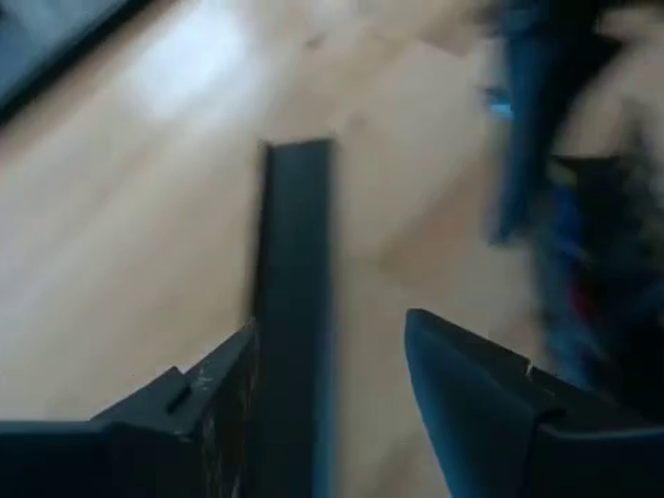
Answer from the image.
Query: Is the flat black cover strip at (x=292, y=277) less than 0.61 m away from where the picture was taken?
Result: Yes.
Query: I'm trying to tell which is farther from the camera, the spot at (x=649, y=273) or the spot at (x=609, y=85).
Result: The spot at (x=609, y=85).
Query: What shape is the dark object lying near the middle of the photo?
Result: A long, narrow rectangle
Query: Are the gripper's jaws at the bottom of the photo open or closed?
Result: The gripper's jaws are open.
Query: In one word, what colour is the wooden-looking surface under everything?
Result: Tan
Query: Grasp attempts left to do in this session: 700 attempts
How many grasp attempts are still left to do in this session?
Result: 700 attempts
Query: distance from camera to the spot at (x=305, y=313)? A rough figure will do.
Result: ~0.26 m.
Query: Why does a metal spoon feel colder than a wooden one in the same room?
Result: Metal conducts heat away from your hand faster than wood does.
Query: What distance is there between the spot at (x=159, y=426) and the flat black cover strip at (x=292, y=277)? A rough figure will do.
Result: ~0.22 m.
